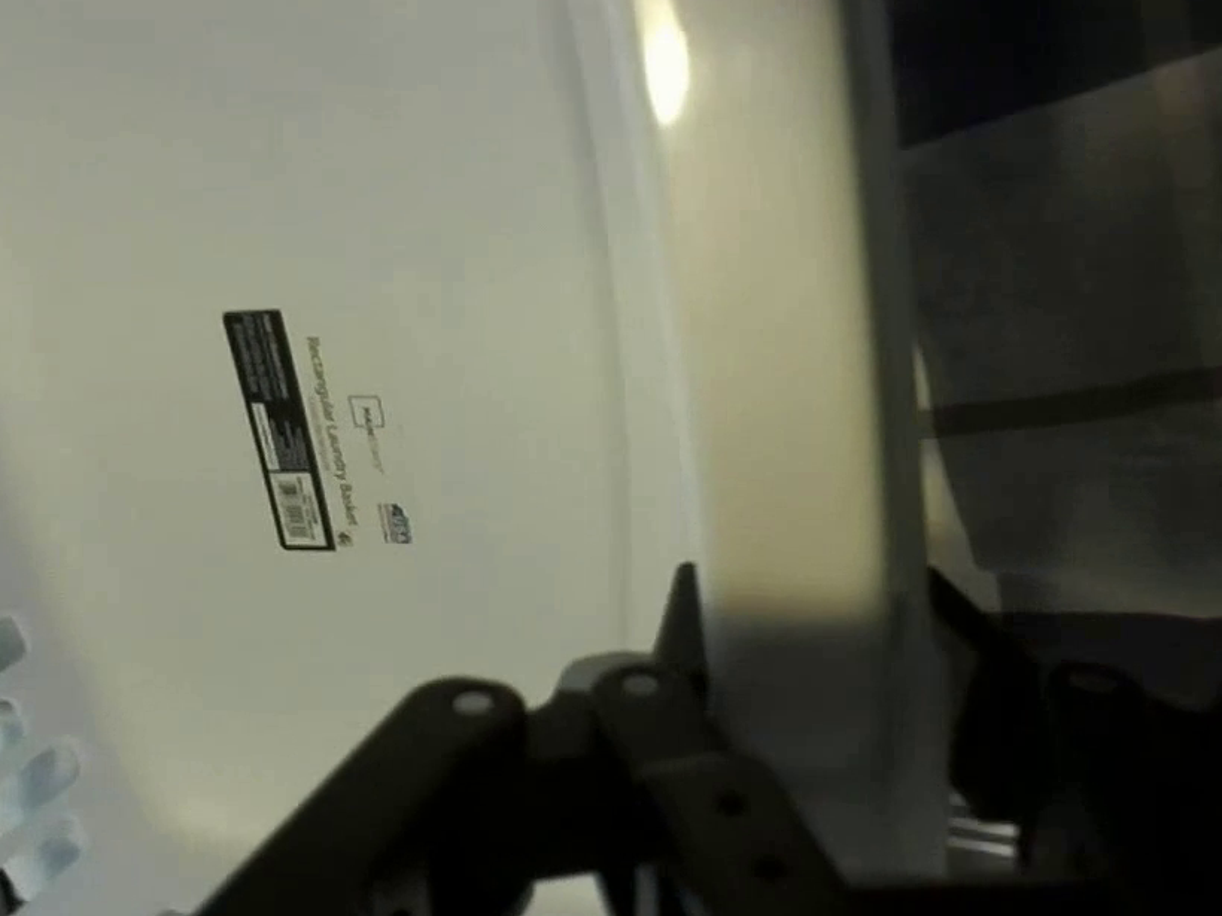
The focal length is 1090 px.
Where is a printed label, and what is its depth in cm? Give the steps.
Position in the image: (279, 431)
Edge pixels: (302, 332), (356, 546)
Apparent span = √((356 − 302)² + (546 − 332)²) = 221 px
Physical span ≈ 9.0 cm
Distance from the camera = focal length × physical span / apparent span = 1090 × 9.0 / 221 = 44.4 cm
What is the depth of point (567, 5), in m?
0.33
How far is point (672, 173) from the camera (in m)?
0.13
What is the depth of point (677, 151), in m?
0.13
